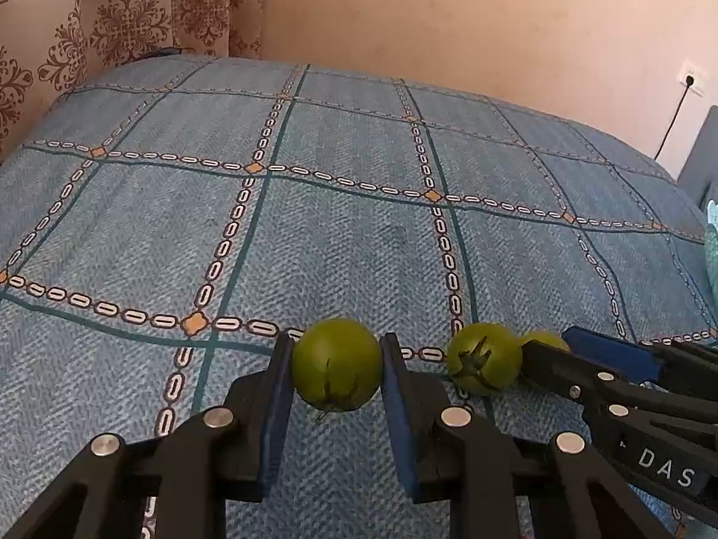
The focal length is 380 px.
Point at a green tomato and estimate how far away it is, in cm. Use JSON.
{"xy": [335, 363], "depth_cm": 10.2}
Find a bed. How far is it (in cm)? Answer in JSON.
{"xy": [278, 235], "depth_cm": 20.9}
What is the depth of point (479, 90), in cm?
105.2
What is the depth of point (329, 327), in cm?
10.9
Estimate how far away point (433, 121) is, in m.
0.367
